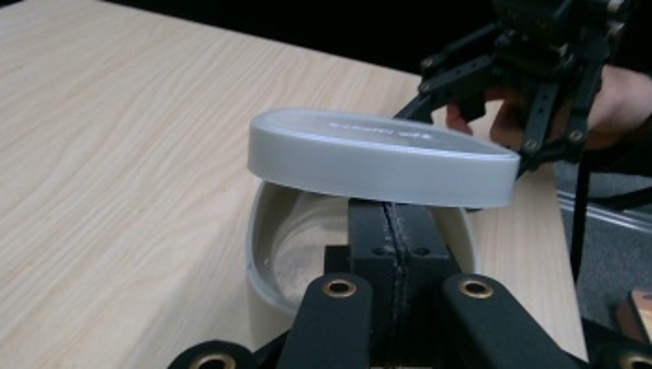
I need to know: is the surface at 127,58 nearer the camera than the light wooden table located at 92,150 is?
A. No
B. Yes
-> A.
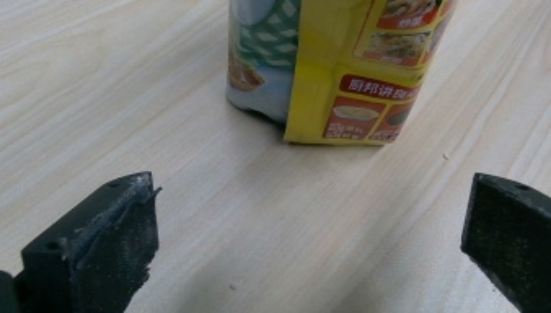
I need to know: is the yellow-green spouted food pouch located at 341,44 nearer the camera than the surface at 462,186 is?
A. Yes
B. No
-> A.
